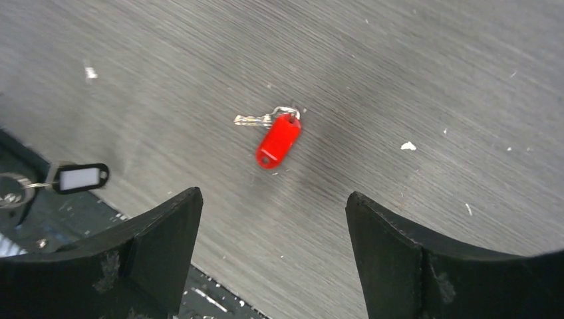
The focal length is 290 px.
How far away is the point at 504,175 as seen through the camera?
0.677 ft

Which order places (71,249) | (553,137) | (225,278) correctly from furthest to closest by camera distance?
(225,278) > (553,137) > (71,249)

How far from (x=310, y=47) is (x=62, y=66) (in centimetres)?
22.8

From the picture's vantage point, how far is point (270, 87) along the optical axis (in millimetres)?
229

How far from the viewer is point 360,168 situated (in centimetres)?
22.5

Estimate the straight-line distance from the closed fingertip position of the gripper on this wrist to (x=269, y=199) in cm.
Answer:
9.4

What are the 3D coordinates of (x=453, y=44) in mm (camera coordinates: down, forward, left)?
(-84, 201, -123)

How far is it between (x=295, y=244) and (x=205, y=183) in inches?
3.70

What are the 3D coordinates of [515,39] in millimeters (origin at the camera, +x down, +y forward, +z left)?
(-84, 194, -161)

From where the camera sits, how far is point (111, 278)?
0.069 meters

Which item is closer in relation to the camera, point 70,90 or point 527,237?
point 527,237

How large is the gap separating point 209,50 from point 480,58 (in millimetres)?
201

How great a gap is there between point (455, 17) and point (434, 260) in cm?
20.1

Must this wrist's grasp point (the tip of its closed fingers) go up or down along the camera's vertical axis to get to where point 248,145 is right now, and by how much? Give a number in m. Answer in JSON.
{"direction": "up", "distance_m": 0.032}

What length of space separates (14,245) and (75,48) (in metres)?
0.216

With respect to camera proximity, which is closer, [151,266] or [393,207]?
[151,266]

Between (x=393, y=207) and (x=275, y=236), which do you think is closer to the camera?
(x=393, y=207)

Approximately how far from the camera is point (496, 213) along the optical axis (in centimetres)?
21.1

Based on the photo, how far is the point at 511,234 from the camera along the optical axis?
0.692ft

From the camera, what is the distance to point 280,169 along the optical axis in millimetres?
237

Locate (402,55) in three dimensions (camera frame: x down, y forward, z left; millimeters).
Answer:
(-78, 208, -90)

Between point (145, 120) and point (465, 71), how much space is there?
25.6 cm

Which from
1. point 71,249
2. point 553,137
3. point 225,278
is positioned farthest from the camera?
point 225,278

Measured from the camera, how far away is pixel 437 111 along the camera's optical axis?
0.684 ft

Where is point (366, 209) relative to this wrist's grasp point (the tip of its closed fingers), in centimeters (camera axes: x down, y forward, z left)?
(0.1, -3.3, -3.8)

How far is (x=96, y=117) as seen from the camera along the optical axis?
26.2 centimetres

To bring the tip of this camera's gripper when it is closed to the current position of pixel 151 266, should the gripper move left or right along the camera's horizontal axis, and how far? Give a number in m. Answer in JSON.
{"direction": "left", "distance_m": 0.038}
